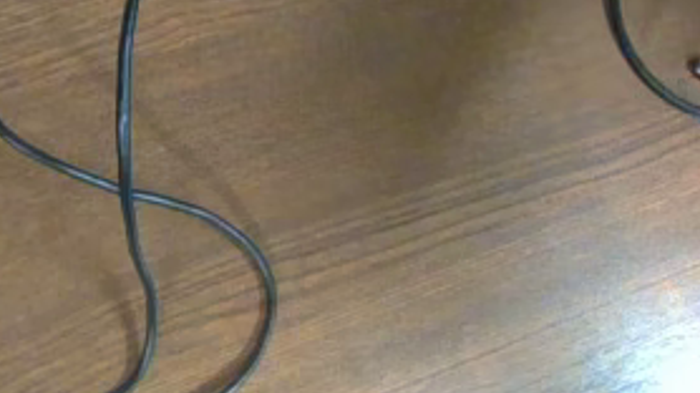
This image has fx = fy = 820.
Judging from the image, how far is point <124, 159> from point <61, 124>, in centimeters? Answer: Around 5.1 cm.
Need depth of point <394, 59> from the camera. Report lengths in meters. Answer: Around 0.519 m.
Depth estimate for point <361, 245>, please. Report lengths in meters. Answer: Around 0.496 m.
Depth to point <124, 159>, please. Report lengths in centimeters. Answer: Around 43.6 cm.
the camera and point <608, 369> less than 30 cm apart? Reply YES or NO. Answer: NO.
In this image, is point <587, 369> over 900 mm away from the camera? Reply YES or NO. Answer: NO.
